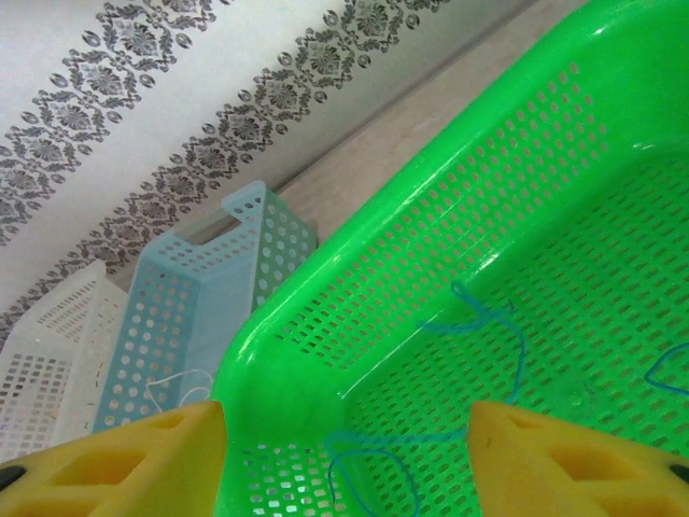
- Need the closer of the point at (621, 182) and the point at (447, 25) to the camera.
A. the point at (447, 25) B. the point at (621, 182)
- B
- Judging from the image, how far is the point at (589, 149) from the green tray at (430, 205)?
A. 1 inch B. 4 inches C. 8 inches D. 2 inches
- B
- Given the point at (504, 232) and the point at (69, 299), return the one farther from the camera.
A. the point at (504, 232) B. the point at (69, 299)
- B
